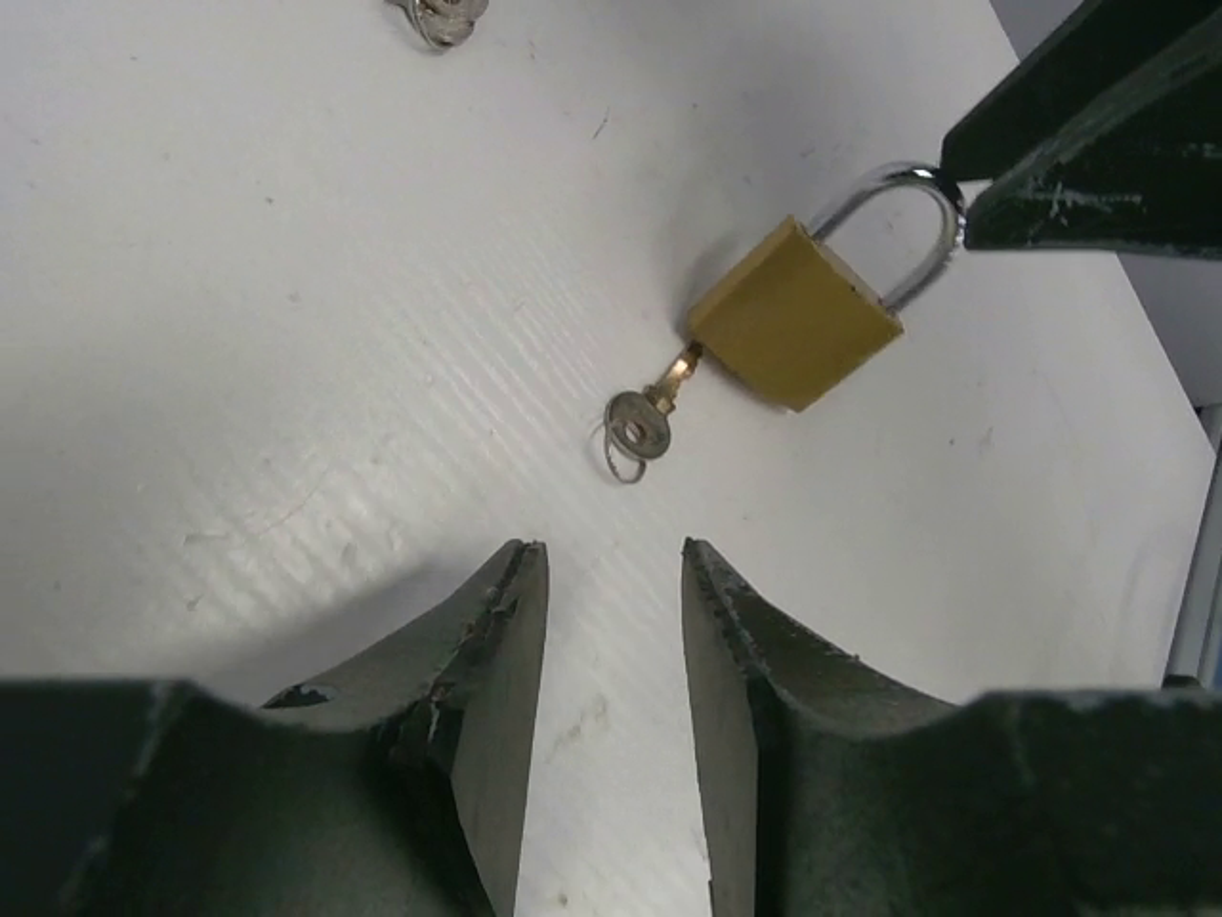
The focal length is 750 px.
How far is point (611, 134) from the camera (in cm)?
20.8
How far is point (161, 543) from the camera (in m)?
0.132
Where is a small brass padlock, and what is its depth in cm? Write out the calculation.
Position in the image: (791, 319)
Endpoints: (735, 265), (831, 387)
Apparent size = √((831 - 735)² + (387 - 265)²) = 155 px
Real size ≈ 4.4 cm
Depth = focal length × real size / apparent size = 750 × 4.4 / 155 = 21.3 cm
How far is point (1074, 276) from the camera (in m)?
0.367
